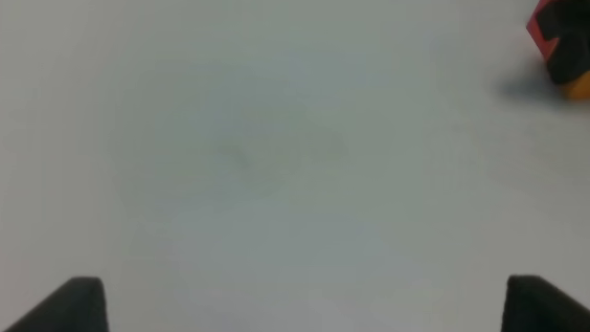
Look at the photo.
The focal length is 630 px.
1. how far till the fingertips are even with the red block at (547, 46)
~0.379 m
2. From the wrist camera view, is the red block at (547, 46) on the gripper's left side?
No
